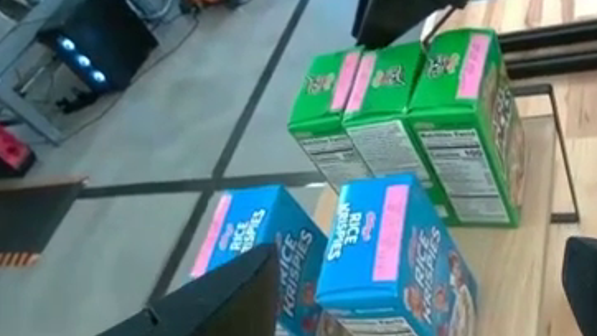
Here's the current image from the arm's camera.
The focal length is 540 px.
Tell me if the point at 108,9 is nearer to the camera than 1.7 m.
nope

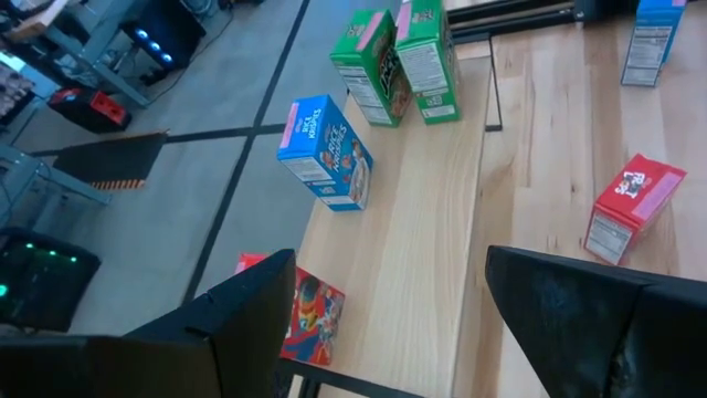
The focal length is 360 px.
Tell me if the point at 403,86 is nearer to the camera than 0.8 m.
yep

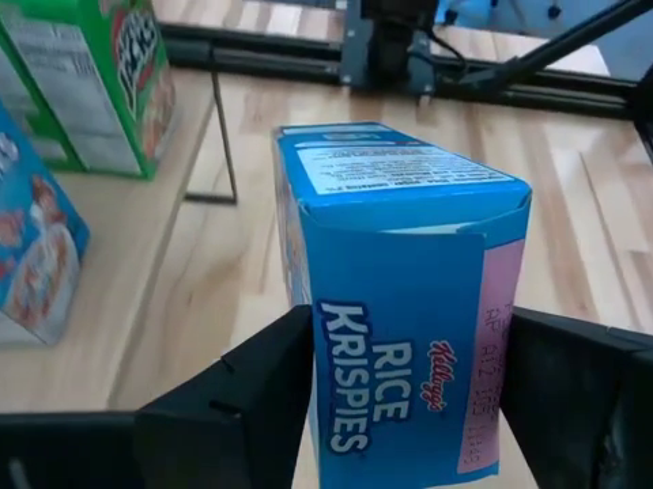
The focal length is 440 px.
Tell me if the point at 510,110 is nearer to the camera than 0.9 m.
yep

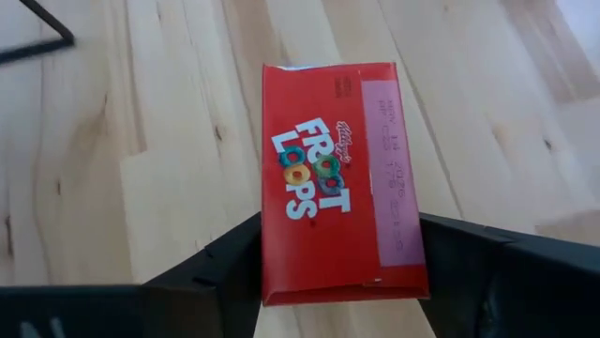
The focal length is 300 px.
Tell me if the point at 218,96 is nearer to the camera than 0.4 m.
yep

